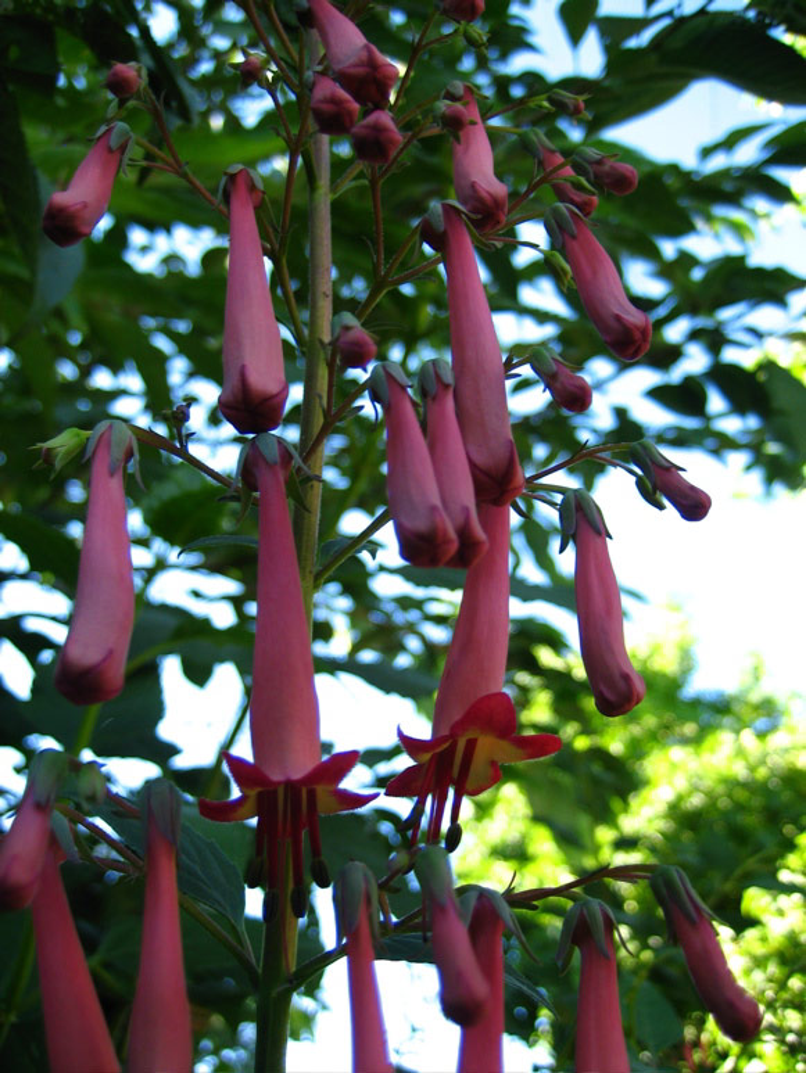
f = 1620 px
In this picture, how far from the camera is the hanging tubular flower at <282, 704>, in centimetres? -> I'd say 18.2 cm.
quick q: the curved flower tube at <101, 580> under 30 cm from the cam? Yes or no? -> Yes.
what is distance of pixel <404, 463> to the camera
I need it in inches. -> Looks like 7.3 in.
